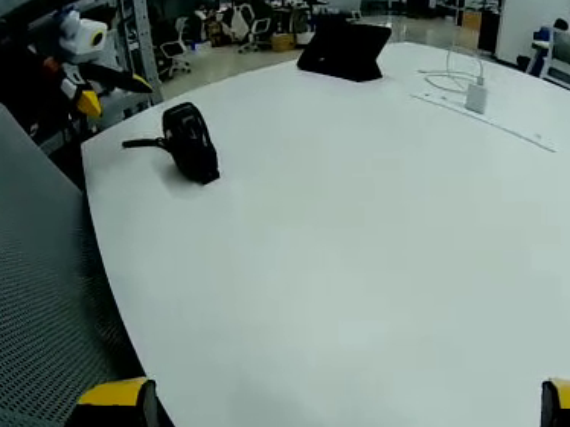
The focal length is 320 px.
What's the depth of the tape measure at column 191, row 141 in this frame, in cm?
37 cm
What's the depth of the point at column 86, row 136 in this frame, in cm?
101 cm
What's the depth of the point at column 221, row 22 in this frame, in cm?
481 cm
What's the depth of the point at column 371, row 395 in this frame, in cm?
18 cm
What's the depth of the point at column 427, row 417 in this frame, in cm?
16 cm
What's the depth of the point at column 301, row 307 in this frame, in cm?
24 cm
